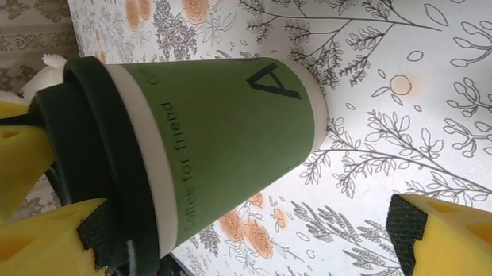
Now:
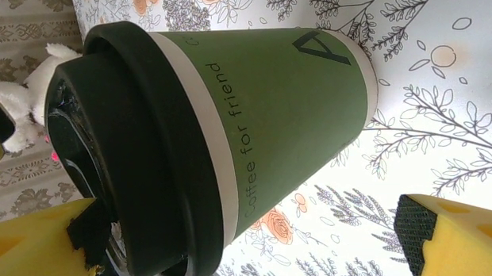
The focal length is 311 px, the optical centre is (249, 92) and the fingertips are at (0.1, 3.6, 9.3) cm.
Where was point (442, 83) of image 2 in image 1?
[400, 110]
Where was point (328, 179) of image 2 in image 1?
[303, 196]
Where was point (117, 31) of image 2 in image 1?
[83, 67]
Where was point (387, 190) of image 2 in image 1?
[355, 209]
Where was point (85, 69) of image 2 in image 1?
[57, 98]
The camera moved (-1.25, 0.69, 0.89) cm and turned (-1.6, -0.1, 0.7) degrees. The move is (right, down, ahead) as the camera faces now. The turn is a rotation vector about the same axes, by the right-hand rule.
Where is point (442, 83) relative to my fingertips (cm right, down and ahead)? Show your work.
Match in image 1: (400, 110)
Lens distortion: small
Without the rotation = (400, 110) rotated by (1.6, 0.1, -0.7) degrees = (401, 99)
Shift in x = 401 - 442 = -41 px
Pixels from centre = 401 - 249 = 152 px
Depth = (focal length * move right - pixels from centre * move ahead) / shift = (311 * (-1.25) - 152 * 0.89) / (-41) = (-388.75 - 135.28) / (-41) = -524.03 / (-41) = 12.8 cm
Right of the camera = (x - centre x) * depth / focal length = (442 - 249) * 12.8 / 311 = 7.9 cm
Down from the camera = (y - centre y) * depth / focal length = (83 - 92) * 12.8 / 311 = -0.4 cm
Offset = (right, down, depth) - fingertips = (7.9, -0.4, 12.8) - (0.1, 3.6, 9.3) = (7.8, -4.0, 3.5) cm
Between the fingers? no
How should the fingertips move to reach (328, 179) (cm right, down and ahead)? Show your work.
Match in image 1: (303, 196)
Lens distortion: small
Without the rotation = (303, 196) rotated by (1.6, 0.1, -0.7) degrees = (304, 186)
Shift in x = 304 - 328 = -24 px
Pixels from centre = 304 - 249 = 55 px
Depth = (focal length * move right - pixels from centre * move ahead) / shift = (311 * (-1.25) - 55 * 0.89) / (-24) = (-388.75 - 48.95) / (-24) = -437.7 / (-24) = 18.2 cm
Right of the camera = (x - centre x) * depth / focal length = (328 - 249) * 18.2 / 311 = 4.6 cm
Down from the camera = (y - centre y) * depth / focal length = (179 - 92) * 18.2 / 311 = 5.1 cm
Offset = (right, down, depth) - fingertips = (4.6, 5.1, 18.2) - (0.1, 3.6, 9.3) = (4.5, 1.5, 8.9) cm
Between the fingers? no
